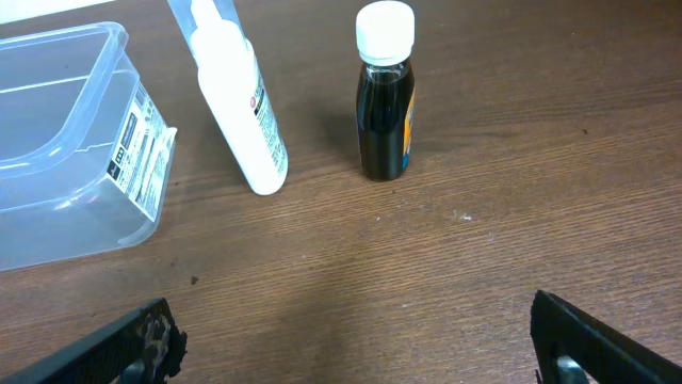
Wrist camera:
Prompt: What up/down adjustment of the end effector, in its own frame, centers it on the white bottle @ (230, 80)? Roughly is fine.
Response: 5 centimeters up

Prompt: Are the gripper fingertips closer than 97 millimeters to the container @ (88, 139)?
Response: no

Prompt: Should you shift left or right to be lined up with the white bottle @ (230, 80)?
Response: left

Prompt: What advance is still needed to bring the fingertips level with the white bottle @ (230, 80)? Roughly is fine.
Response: 12 centimeters

